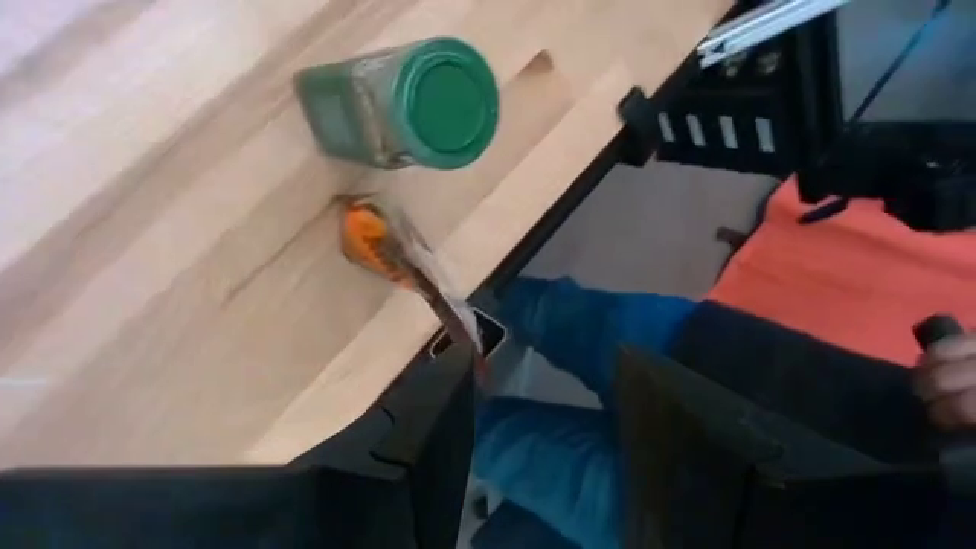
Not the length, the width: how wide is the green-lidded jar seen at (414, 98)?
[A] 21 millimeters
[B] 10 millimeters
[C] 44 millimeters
C
